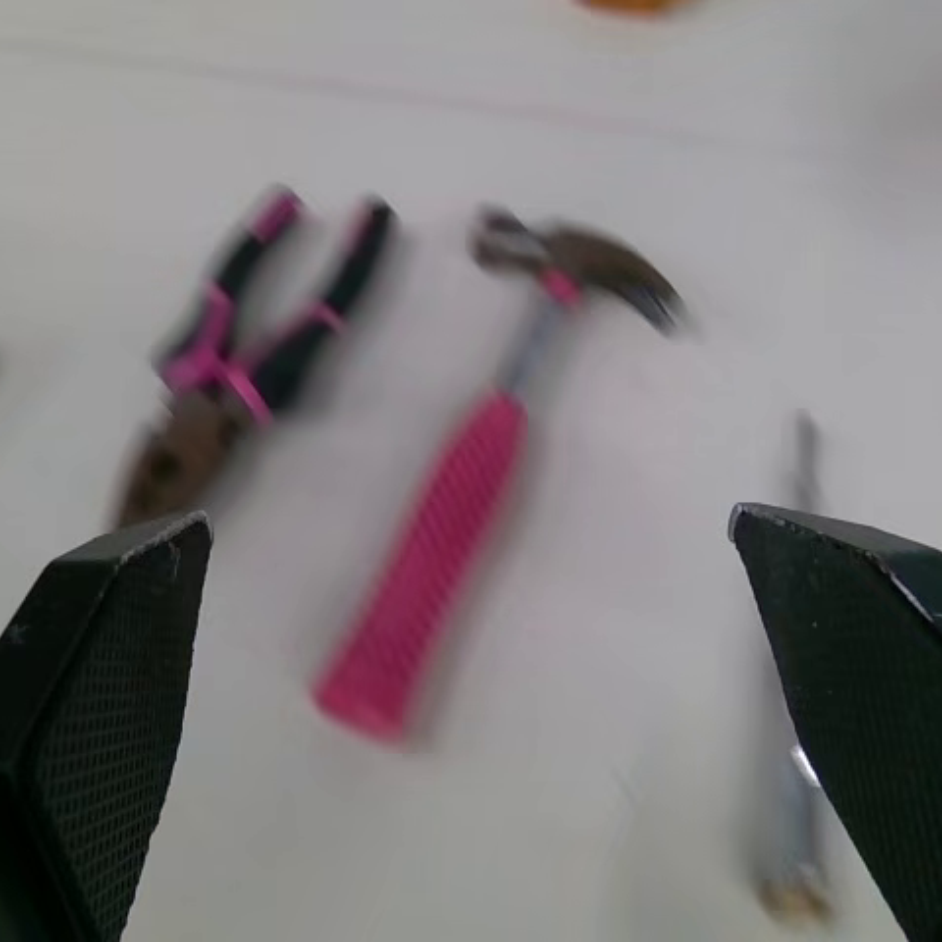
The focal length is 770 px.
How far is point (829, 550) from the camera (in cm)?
8.1
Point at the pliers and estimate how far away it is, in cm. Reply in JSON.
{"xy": [226, 391], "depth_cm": 22.7}
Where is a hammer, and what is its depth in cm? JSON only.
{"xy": [369, 685], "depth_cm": 17.2}
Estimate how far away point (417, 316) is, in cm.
24.2
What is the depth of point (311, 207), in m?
0.28
